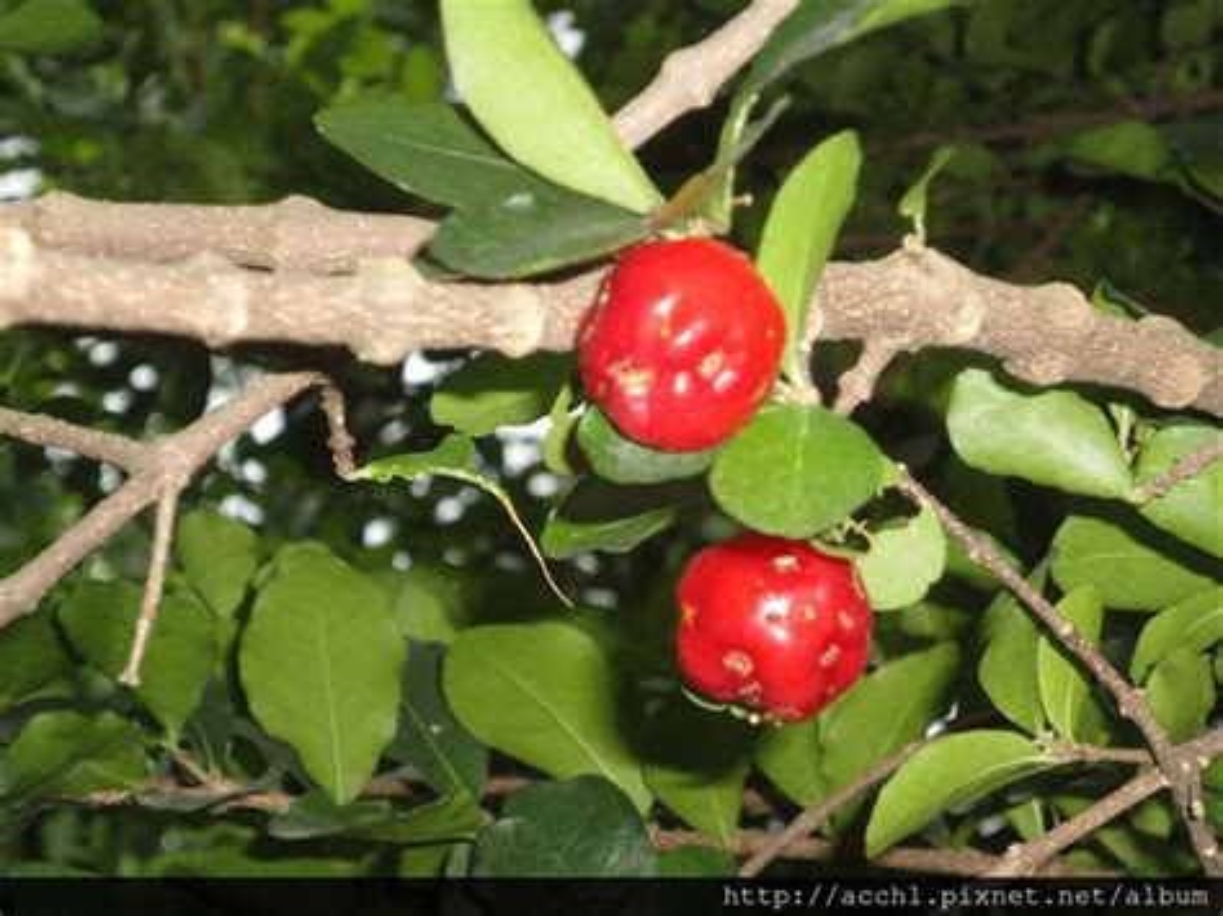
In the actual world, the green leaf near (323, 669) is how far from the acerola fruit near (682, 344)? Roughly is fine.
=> Approximately 13 cm
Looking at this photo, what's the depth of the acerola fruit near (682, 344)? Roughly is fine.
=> Approximately 23 cm
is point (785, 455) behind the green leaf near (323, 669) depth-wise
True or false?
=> False
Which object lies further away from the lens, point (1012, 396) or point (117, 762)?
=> Point (117, 762)
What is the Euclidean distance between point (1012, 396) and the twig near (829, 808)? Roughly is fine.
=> Approximately 6 cm
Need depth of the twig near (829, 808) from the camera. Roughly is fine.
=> Approximately 31 cm
